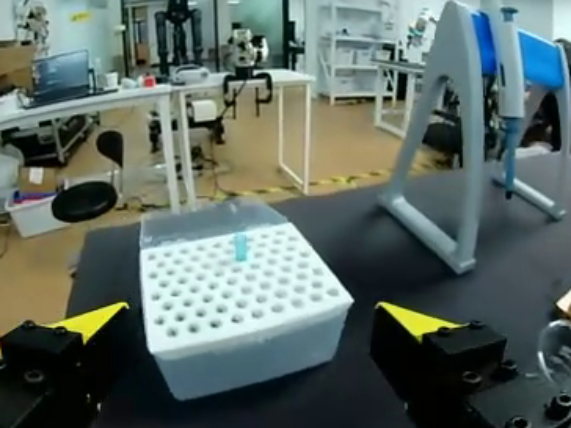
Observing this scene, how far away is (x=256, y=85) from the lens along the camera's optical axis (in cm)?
161.9

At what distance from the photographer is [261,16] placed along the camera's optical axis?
497.3 cm

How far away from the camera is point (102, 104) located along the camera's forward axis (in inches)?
53.64

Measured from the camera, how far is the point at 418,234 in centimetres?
38.4

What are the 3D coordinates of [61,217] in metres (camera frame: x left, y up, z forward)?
(0.906, -0.030, 1.142)

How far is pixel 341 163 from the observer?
2579 millimetres

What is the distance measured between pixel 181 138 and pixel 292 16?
4.54 m

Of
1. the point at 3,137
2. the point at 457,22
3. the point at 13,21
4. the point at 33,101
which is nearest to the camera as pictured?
the point at 457,22

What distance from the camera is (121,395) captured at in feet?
0.63

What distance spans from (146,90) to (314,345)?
1575mm

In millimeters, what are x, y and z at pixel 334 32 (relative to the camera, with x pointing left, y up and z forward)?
(-733, 2466, 4051)

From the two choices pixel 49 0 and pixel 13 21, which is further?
pixel 49 0

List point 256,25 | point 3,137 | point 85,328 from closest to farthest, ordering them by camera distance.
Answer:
point 85,328 → point 3,137 → point 256,25

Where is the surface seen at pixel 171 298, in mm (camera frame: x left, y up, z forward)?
(71, -55, 200)

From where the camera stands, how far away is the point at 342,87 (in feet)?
14.63

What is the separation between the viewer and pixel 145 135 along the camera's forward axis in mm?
3089

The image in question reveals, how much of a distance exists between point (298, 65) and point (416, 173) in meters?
3.58

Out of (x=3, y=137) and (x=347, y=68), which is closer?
(x=3, y=137)

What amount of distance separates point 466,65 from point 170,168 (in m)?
1.66

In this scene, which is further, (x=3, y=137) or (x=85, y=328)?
(x=3, y=137)

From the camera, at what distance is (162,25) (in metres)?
2.54

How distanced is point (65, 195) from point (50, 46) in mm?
4037

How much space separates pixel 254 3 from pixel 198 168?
157.22 inches
